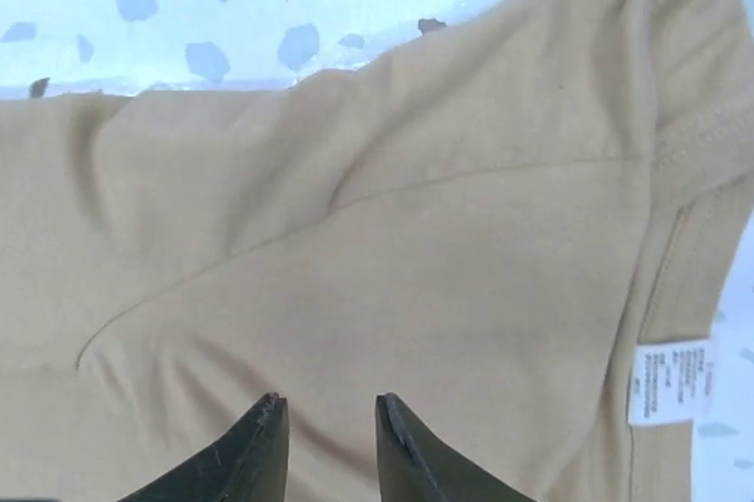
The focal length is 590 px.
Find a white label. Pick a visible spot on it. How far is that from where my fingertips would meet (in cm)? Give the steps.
Where the fingertips would meet: pixel (329, 407), depth ~ 14.9 cm
White label: pixel (668, 380), depth ~ 21.5 cm
Forward = object depth - fingertip depth = 21.5 - 14.9 = 6.6 cm
Right of the fingertips ~ 12.5 cm
Down from the fingertips ~ -0.2 cm
Straight-line distance = sqrt(forward**2 + right**2 + down**2) = sqrt(6.6**2 + 12.5**2 + (-0.2)**2) = 14.1 cm
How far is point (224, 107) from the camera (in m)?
0.202
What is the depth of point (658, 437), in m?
0.223
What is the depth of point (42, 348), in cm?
23.2
